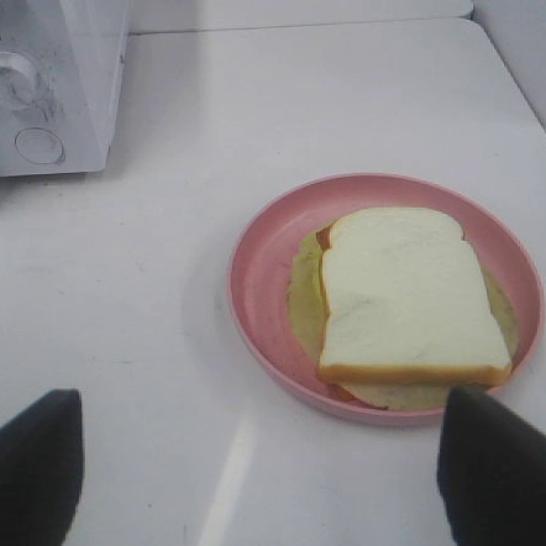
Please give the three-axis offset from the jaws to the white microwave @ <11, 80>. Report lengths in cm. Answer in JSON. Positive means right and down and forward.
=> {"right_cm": -16.5, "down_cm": -4.3, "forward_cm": 34.6}
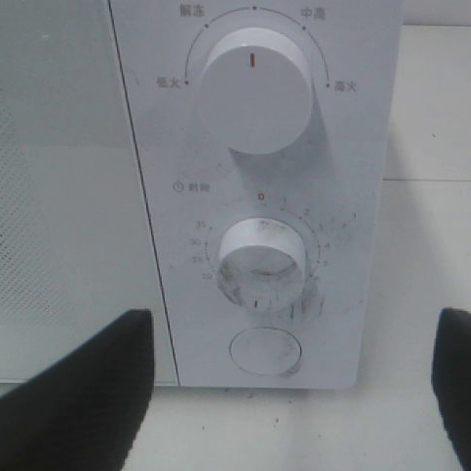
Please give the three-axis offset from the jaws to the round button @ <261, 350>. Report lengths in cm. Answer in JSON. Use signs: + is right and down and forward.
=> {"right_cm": -1.5, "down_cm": 7.7, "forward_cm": 10.3}
